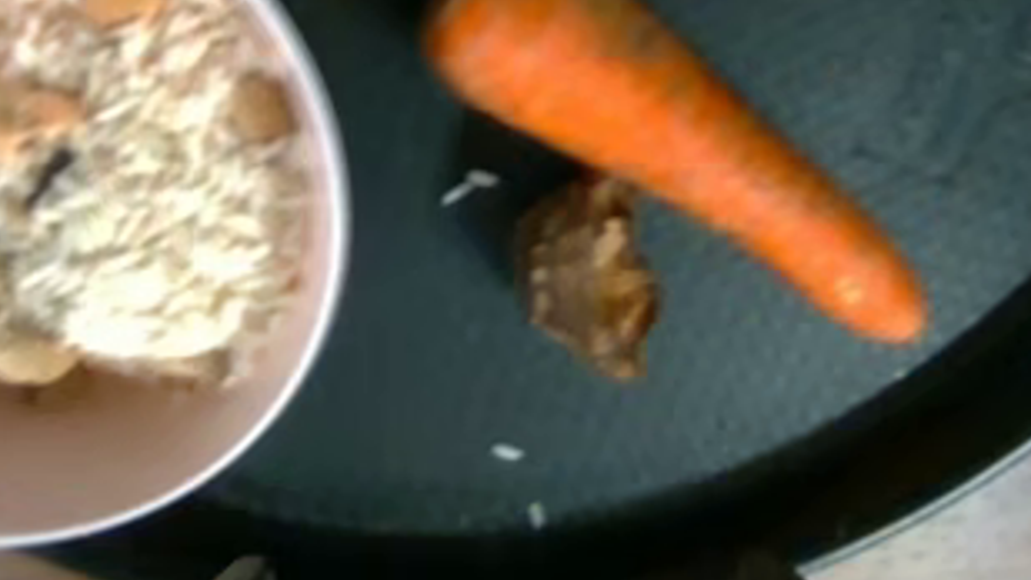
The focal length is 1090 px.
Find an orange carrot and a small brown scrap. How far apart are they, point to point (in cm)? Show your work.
Orange carrot: at (665, 131), depth ≈ 19.7 cm
Small brown scrap: at (585, 275), depth ≈ 21.6 cm
Difference in the image plane ≈ 3.0 cm
Depth difference = 21.6 − 19.7 = 1.9 cm
Distance = √(difference in the image plane² + depth difference²) = √(3.0² + 1.9²) = 3.6 cm
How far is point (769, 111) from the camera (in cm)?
22.8
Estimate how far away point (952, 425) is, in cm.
25.4
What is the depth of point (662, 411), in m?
0.25
